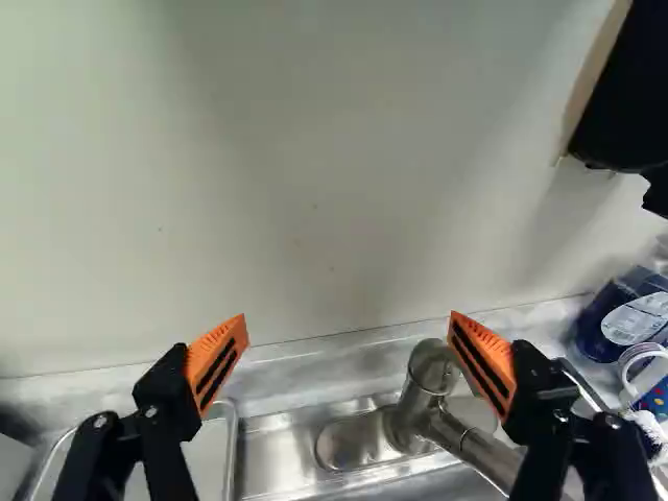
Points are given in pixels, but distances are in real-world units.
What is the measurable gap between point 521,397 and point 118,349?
0.407m

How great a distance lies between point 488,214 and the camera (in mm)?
272

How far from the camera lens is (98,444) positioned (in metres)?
0.090

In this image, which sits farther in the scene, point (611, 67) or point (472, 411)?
point (472, 411)

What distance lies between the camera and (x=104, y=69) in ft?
0.476

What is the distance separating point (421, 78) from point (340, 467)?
421 millimetres

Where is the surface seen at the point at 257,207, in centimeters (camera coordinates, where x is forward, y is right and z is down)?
(21.9, -7.5, -4.5)

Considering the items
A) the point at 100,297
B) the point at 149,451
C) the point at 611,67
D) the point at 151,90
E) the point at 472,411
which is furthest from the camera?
the point at 472,411

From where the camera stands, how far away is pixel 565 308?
40.5 centimetres

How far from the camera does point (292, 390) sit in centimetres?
37.8

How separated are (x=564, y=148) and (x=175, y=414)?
0.357m

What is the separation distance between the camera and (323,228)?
24.5 centimetres

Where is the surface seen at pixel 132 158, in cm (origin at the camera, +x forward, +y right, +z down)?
(17.8, -15.2, -7.3)

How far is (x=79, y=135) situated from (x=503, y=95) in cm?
31.0

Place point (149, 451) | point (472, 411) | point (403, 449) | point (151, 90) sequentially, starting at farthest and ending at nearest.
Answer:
point (472, 411), point (403, 449), point (151, 90), point (149, 451)

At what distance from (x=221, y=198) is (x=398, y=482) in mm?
388

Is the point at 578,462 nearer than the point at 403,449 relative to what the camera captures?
Yes

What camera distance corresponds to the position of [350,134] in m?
0.195

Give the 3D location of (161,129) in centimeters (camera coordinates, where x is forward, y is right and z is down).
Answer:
(17.1, -12.6, -8.9)

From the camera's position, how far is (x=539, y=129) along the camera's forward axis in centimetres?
22.0

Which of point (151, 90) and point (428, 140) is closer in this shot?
point (151, 90)

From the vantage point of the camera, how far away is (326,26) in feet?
0.499

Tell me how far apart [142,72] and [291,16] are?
97 mm
